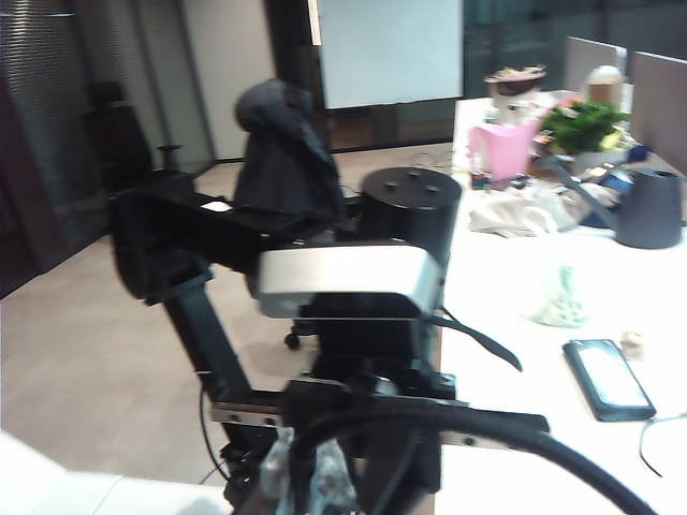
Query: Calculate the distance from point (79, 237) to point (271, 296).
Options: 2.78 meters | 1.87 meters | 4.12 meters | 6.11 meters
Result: 4.12 meters
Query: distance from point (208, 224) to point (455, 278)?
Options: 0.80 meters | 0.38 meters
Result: 0.80 meters
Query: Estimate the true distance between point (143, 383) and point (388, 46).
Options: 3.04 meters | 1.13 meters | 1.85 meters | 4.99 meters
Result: 3.04 meters
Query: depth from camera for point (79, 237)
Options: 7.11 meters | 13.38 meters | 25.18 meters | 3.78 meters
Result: 3.78 meters
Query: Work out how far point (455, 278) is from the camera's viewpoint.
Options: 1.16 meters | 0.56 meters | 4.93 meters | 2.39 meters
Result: 1.16 meters
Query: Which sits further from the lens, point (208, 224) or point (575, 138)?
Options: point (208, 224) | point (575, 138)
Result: point (575, 138)
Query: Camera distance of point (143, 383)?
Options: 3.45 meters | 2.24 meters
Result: 2.24 meters
